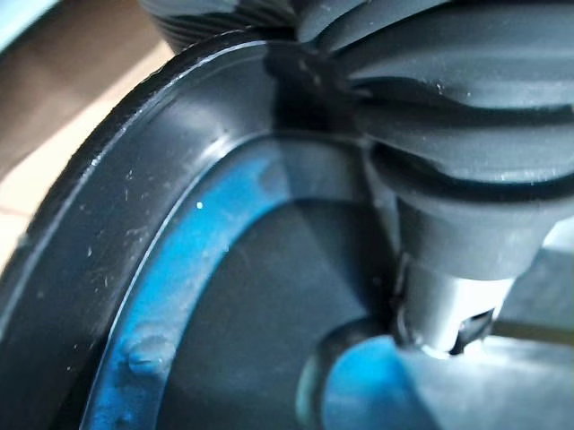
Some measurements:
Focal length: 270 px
### what's the real distance the surface at (48, 320) to the surface at (116, 265)
Answer in mm. Number only.
28

### Can you tell me which is farther away, the surface at (163, 222) or the surface at (161, 113)?
surface at (163, 222)

### Can you tell if the surface at (116, 265) is more than 200 millimeters away from the camera? (yes/no)
No

### checking depth order, the surface at (177, 137) or the surface at (48, 320) nearer the camera?
surface at (48, 320)

### For this image, determine the depth of the surface at (218, 117). Answer in mm. Number only.
115

### How far away from the viewer does the surface at (133, 231) sit? Answer in mm. Number only.
106

### Determine the distance from the surface at (177, 137) to the surface at (163, 222). Answer in mm. Number only.
38

